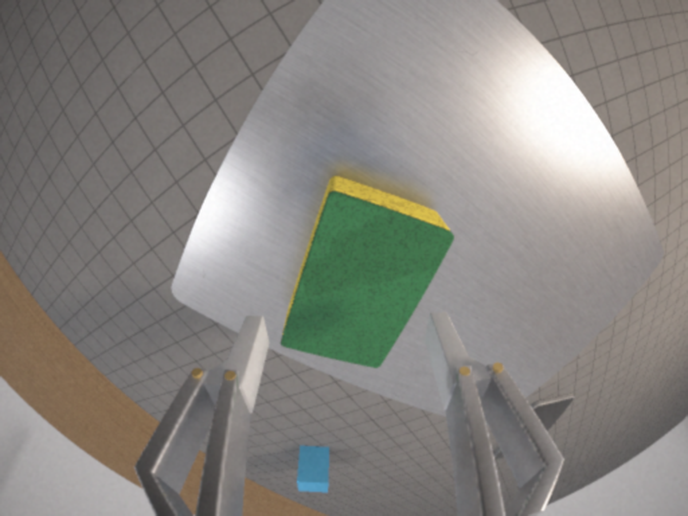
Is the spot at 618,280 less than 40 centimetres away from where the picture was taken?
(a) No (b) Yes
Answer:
b
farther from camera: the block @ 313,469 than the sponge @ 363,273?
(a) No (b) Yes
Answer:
b
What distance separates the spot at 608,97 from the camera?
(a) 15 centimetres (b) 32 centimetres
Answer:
a
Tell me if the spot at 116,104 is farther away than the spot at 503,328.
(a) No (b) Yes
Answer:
a
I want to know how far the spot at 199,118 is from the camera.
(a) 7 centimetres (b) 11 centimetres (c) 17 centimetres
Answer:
c
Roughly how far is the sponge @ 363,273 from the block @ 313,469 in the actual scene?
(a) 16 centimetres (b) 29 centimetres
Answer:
b
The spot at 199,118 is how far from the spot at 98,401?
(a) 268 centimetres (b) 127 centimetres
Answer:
a
